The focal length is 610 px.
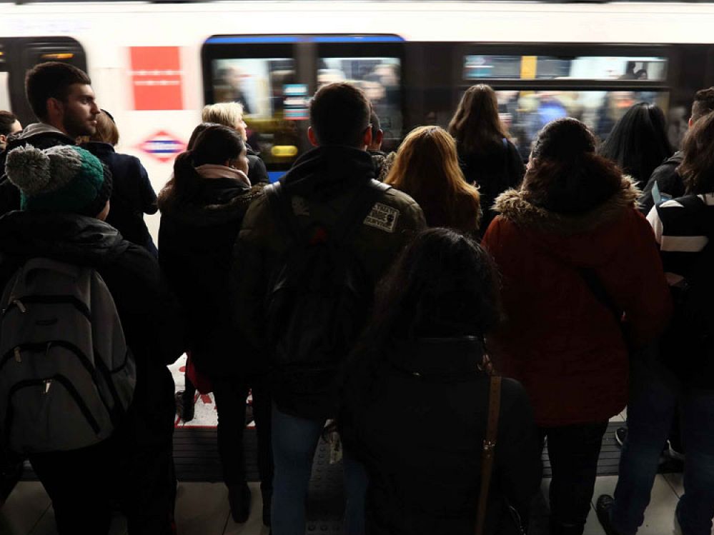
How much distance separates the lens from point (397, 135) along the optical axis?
16.9 ft

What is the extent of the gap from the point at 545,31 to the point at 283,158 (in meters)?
2.45

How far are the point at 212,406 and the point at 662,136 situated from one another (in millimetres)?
3031

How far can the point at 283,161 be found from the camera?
5239 mm

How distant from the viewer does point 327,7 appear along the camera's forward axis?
4.93m

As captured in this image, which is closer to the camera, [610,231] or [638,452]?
[610,231]

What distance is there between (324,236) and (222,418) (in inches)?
47.5

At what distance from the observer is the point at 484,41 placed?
16.2 ft

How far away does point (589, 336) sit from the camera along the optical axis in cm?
205

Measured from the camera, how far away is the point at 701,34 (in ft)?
16.0

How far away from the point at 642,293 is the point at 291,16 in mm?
3924

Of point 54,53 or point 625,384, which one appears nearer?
point 625,384

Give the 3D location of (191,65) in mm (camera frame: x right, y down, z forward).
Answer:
(-1331, -1651, 5056)

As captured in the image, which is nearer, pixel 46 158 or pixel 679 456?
pixel 46 158

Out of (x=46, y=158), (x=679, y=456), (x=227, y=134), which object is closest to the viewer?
(x=46, y=158)

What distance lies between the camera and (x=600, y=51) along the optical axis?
4924mm

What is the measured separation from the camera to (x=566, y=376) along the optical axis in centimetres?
206

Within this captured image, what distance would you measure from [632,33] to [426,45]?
1.75 meters

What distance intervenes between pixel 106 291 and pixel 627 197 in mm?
1657

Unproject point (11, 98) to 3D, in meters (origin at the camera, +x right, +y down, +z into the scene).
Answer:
(-2.75, -1.37, 5.13)

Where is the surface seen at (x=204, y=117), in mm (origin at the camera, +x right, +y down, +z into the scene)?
(-878, -879, 3625)

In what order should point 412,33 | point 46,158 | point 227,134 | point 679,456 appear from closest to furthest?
point 46,158 < point 227,134 < point 679,456 < point 412,33

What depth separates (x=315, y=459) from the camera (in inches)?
128
